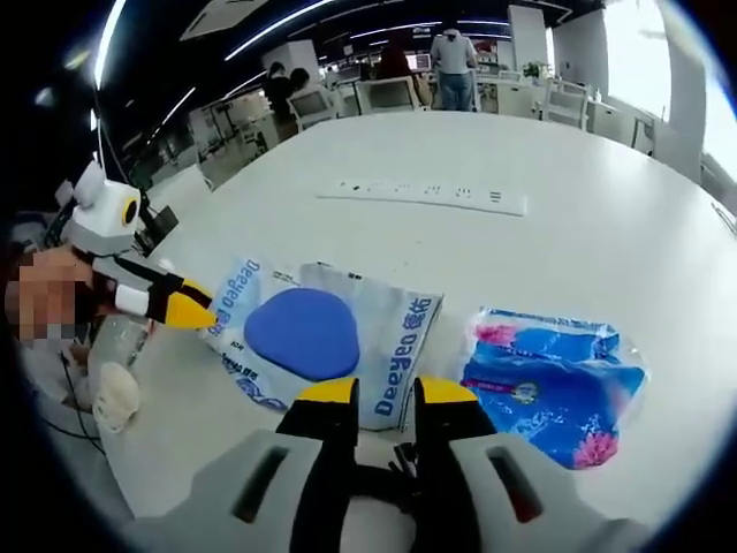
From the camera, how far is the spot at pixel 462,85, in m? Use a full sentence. The spot at pixel 462,85 lies at roughly 1.850 m from the camera.
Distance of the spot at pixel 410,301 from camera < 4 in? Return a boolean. False
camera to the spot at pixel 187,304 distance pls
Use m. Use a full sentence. The z-distance from the camera to the spot at pixel 187,304 is 0.150 m.
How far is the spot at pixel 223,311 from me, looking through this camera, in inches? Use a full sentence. The estimated depth of the spot at pixel 223,311 from the camera is 7.9 in.
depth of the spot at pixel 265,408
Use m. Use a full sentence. The spot at pixel 265,408 appears at a camera distance of 0.148 m.
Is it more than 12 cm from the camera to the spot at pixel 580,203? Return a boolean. True
